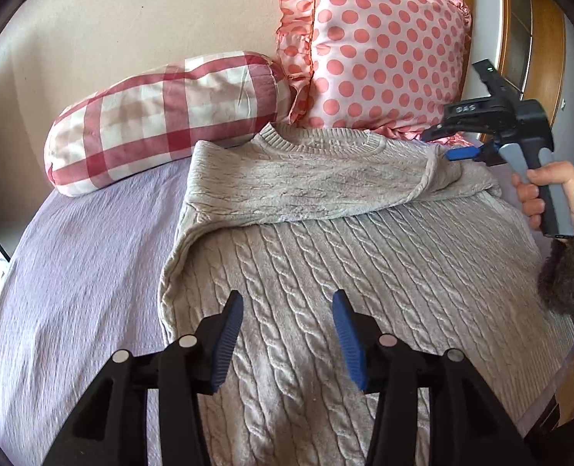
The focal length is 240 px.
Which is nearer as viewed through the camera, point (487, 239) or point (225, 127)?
point (487, 239)

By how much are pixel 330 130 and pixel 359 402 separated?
0.385m

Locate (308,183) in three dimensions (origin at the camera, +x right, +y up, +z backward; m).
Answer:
(0.022, 0.051, -0.239)

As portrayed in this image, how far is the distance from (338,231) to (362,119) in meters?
0.268

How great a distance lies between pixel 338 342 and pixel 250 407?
0.069 m

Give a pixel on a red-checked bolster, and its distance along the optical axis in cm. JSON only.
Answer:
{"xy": [166, 118], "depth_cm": 26.4}

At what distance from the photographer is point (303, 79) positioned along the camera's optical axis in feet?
1.059

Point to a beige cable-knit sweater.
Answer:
[367,257]

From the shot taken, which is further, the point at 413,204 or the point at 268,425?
the point at 413,204

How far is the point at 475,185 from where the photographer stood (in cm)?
27.7

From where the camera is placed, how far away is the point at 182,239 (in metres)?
0.186

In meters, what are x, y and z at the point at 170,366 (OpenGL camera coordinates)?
(-0.038, -0.043, -0.061)

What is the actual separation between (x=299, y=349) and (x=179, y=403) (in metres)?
0.097

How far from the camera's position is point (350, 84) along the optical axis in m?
0.324

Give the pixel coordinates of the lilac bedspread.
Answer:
(78,280)

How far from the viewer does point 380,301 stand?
0.541ft

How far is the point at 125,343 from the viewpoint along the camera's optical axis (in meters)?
0.137

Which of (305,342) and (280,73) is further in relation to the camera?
(280,73)

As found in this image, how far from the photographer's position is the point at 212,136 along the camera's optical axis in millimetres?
308

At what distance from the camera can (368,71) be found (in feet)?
1.037
